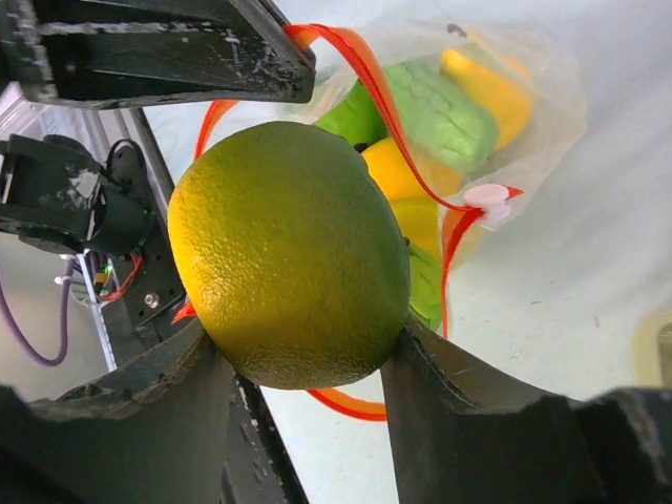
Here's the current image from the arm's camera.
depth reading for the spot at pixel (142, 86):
5 inches.
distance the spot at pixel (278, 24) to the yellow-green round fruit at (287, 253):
3 inches.
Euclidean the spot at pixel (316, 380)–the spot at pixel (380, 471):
10 inches.
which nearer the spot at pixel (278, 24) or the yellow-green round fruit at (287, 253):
The yellow-green round fruit at (287, 253).
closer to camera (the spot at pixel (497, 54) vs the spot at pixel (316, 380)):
The spot at pixel (316, 380).
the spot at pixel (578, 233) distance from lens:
13 inches.
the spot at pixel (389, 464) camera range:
13 inches.
